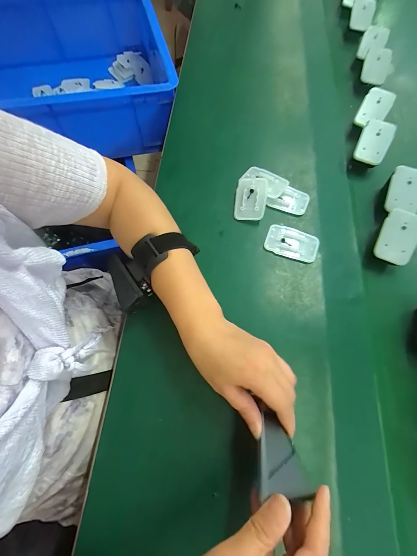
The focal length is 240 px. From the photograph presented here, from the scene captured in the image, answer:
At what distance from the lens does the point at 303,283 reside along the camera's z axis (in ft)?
1.015

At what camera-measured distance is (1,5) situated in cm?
49.8

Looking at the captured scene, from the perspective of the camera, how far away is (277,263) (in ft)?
1.061

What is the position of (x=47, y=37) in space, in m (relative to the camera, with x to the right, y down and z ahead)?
(-0.367, -0.547, 0.544)

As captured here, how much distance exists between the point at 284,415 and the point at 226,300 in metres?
0.146

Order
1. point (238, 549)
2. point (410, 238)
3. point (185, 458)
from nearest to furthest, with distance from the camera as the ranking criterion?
point (238, 549), point (185, 458), point (410, 238)

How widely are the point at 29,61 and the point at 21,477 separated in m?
0.819

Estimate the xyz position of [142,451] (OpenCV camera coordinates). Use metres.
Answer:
(-0.074, 0.195, 0.268)

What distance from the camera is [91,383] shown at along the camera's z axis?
287 millimetres

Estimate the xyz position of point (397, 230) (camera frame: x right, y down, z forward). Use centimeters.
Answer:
(23.9, -6.0, 30.3)

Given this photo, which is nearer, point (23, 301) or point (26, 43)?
point (23, 301)

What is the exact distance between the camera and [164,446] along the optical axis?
0.892 feet

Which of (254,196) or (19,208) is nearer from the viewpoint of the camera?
(19,208)

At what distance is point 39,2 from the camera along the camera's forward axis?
502mm

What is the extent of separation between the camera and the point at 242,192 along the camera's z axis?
35.2 cm

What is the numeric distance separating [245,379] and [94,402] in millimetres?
198

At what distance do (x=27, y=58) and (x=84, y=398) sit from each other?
0.770m

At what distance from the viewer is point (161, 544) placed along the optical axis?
0.759 feet

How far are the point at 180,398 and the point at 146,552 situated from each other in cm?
13.4

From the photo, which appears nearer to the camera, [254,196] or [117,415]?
[117,415]

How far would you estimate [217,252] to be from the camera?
336mm

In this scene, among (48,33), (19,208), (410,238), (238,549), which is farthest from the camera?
(48,33)

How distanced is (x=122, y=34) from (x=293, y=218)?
0.642 m
